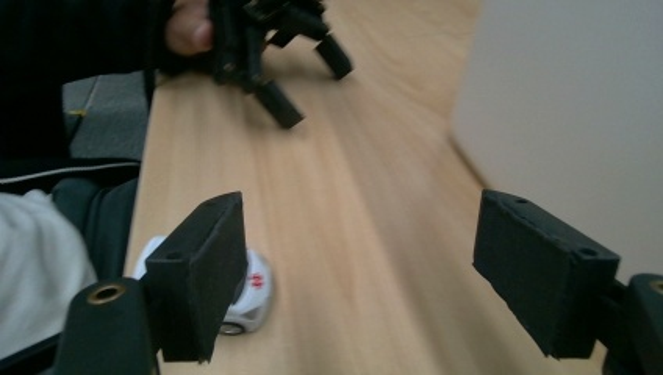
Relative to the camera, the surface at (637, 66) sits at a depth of 12.4 cm.
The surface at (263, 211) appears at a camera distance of 22.6 cm.
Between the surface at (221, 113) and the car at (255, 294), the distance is 19.0 cm.
